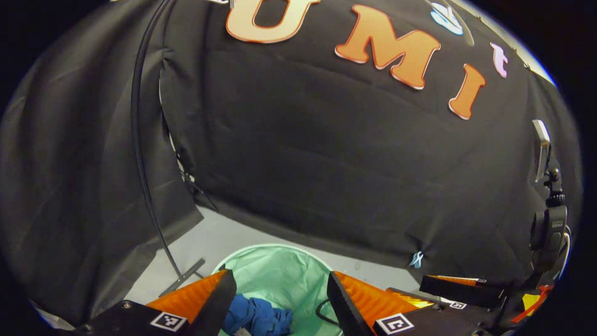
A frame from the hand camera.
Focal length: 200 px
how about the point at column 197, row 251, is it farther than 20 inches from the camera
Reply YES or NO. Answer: YES
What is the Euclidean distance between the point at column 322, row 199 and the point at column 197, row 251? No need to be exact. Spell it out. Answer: Twenty-three inches
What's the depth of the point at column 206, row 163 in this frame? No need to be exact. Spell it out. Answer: Thirty-one inches
